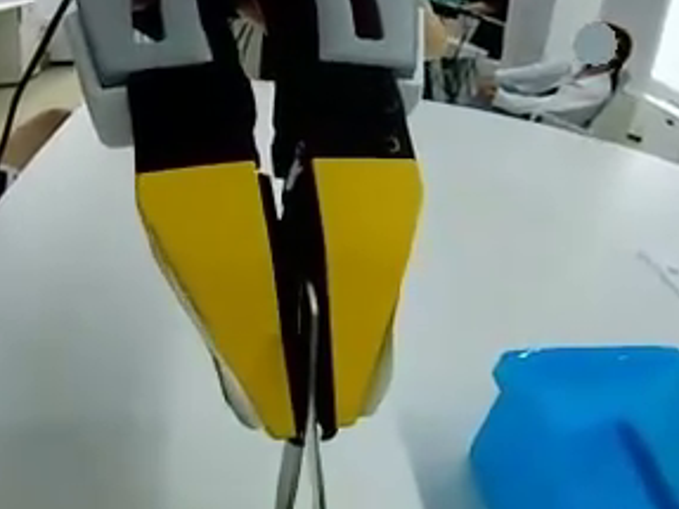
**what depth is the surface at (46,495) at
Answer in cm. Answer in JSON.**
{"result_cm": 14}

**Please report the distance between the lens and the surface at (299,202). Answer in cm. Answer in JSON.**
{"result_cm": 9}

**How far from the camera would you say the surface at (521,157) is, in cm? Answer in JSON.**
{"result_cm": 62}

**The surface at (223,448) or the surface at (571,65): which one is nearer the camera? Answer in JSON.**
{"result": "surface at (223,448)"}

